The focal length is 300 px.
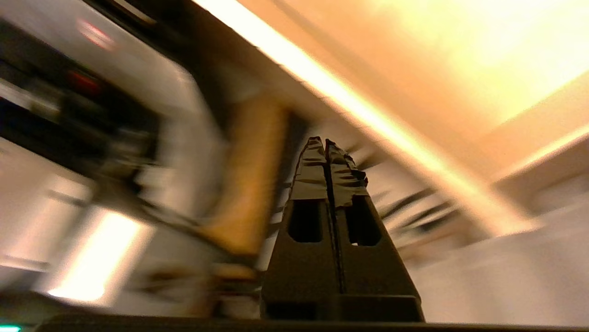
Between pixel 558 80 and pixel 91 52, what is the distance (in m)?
0.58

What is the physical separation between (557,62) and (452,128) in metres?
0.12

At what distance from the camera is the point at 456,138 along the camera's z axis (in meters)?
0.37

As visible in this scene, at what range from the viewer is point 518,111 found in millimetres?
347

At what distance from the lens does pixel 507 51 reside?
0.31m

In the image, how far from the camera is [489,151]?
0.35m

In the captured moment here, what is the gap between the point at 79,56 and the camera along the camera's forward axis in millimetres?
409

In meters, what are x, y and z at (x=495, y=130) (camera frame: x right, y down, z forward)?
(0.245, -0.046, 0.362)

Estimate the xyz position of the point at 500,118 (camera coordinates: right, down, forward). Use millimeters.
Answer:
(248, -60, 357)

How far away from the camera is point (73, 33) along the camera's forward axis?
1.280ft

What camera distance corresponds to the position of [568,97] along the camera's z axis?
310mm

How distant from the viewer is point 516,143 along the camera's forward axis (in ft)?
1.08

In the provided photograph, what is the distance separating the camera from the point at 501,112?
35.3cm

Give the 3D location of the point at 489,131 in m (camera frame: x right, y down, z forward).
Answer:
(0.242, -0.045, 0.368)
